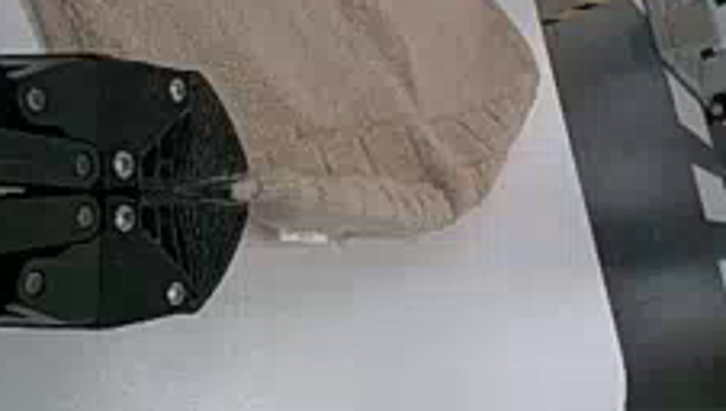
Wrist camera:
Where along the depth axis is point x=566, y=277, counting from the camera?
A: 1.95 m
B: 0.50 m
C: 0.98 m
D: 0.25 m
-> B
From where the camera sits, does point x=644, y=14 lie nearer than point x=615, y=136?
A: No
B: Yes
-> A
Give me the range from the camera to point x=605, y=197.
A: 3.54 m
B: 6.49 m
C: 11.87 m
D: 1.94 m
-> A
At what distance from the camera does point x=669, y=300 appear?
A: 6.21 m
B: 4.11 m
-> B
